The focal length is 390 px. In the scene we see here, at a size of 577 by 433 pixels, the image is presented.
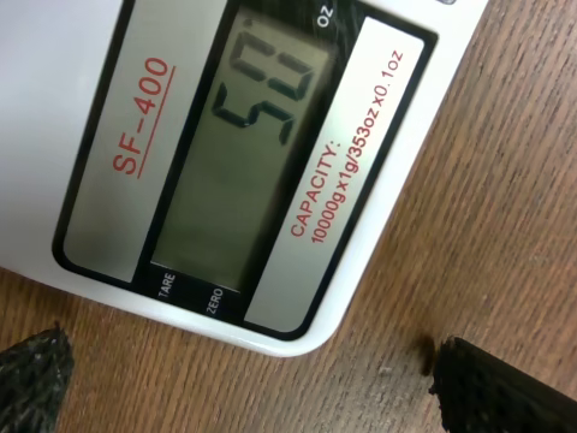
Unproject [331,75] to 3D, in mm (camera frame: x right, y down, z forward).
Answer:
(8, -27, 75)

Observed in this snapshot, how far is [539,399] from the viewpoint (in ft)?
0.225

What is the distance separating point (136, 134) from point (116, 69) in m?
0.012

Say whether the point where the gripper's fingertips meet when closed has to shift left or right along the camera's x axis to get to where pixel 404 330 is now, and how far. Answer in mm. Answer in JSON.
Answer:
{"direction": "right", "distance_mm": 37}

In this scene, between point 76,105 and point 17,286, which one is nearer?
point 76,105

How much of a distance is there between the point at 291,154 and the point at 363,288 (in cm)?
4.2

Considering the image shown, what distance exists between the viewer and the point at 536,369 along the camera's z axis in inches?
4.06

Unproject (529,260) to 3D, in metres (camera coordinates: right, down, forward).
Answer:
(0.058, 0.011, 0.098)

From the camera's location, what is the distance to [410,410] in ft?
0.346

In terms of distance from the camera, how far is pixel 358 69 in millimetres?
75

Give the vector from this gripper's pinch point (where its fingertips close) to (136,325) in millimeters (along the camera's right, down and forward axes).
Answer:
(-33, -5, 6)

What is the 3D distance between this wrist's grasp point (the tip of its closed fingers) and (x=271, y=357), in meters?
0.009

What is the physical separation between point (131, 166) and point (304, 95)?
3.6cm

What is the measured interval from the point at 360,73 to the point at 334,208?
0.086 ft

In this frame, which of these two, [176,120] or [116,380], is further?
[116,380]

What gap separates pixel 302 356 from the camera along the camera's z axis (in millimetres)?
103

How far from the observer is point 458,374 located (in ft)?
0.304

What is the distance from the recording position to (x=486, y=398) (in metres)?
0.082

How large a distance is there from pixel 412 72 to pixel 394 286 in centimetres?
5.1

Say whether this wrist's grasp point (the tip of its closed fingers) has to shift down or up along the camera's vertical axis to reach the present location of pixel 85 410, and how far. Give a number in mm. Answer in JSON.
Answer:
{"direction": "down", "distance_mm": 21}

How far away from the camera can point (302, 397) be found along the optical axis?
105 mm

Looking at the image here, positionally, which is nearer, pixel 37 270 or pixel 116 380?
pixel 37 270

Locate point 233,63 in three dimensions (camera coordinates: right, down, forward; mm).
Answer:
(-10, -29, 72)

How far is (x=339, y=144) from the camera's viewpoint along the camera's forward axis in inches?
3.03

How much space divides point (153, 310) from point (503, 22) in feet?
0.322
